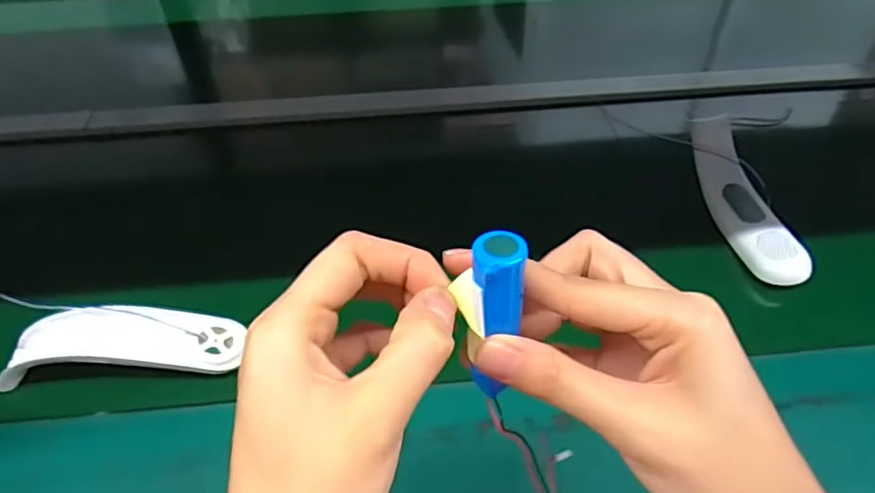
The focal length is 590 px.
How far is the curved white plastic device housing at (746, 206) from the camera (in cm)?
60.0
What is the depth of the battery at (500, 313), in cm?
21.0
